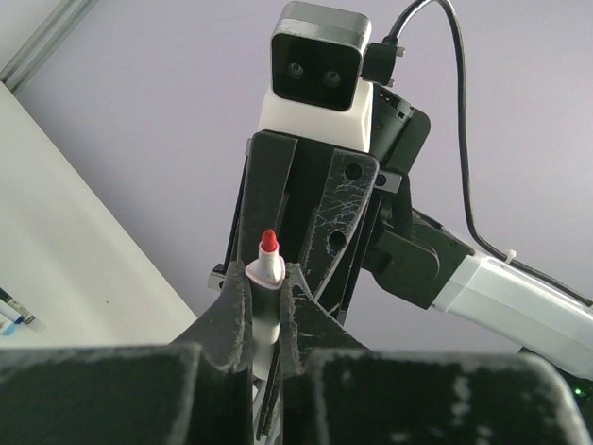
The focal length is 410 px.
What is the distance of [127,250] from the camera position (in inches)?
25.30

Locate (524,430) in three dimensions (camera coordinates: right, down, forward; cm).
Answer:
(1.7, 1.5, 3.1)

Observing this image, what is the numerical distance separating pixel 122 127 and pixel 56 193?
191 mm

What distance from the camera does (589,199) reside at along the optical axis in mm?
664

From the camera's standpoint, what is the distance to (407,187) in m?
0.286

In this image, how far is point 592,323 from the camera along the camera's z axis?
1.120 feet

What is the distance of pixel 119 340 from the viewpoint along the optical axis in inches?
19.13

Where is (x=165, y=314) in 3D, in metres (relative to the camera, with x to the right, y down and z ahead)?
(-0.199, 0.140, 0.606)

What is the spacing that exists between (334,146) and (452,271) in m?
0.161

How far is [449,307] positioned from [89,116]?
2.288 feet

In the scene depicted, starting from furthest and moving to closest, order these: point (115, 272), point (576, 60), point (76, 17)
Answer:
point (76, 17) → point (576, 60) → point (115, 272)

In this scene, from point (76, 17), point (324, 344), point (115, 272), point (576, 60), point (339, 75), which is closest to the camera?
point (324, 344)

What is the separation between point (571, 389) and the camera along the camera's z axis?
1.187ft

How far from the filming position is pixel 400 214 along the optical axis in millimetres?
288

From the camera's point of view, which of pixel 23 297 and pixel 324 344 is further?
pixel 23 297

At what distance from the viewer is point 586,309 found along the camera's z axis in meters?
0.353

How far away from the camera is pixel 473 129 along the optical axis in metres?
0.672

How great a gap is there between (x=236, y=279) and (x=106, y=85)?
726mm

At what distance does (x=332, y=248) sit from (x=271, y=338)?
0.065 m

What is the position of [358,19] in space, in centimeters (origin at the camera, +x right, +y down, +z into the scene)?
(2.7, -9.0, 18.1)

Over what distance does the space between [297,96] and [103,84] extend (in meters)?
0.655

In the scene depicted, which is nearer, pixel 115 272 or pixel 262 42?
pixel 115 272

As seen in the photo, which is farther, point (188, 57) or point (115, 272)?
point (188, 57)
